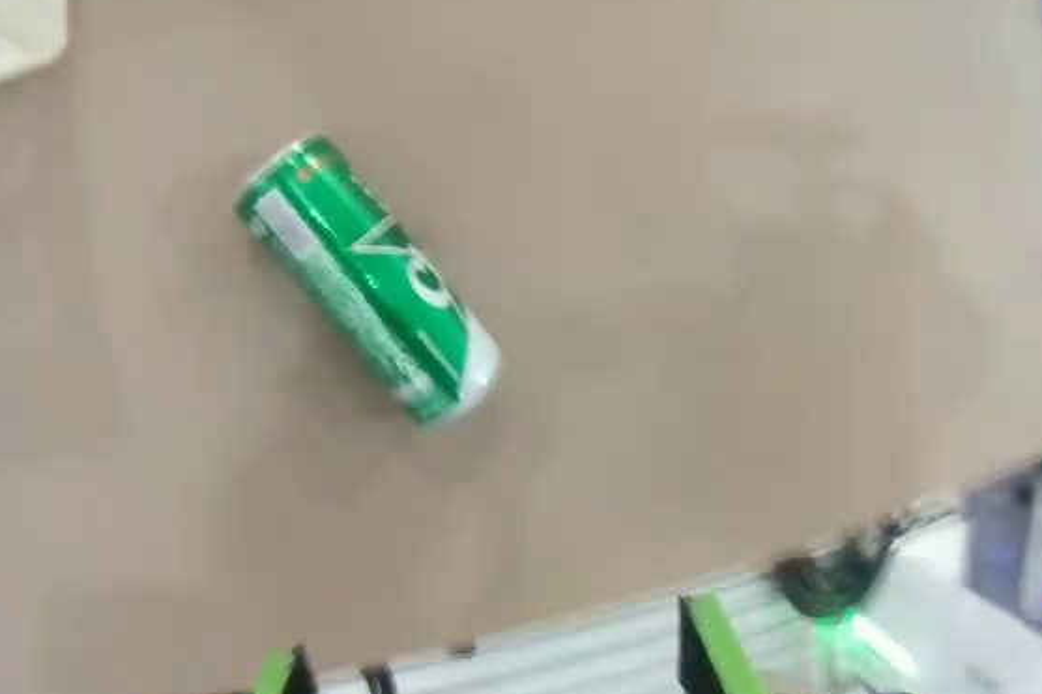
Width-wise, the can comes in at 4.8 cm.
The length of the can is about 13.6 cm.
